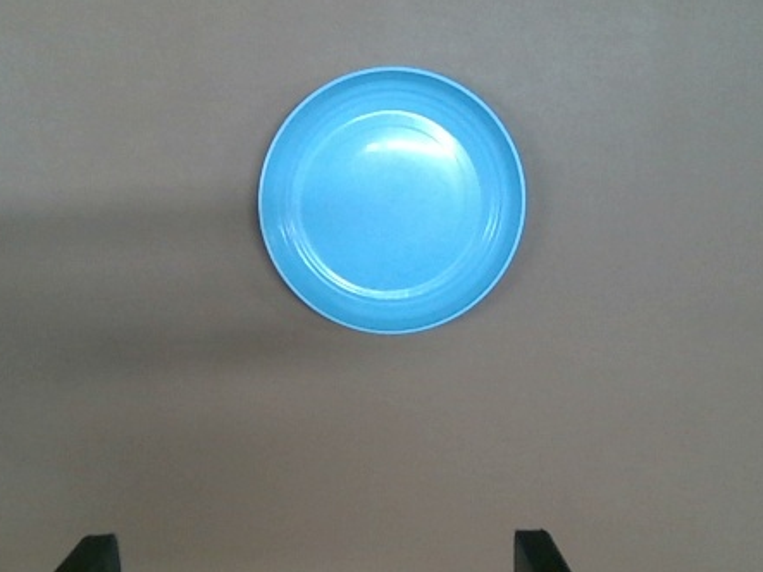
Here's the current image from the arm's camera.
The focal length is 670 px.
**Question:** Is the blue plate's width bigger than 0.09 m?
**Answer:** Yes.

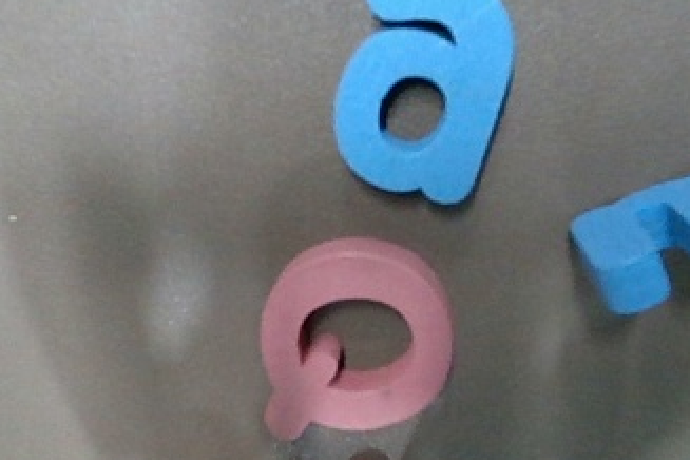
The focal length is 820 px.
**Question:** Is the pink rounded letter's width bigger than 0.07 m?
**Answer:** No.

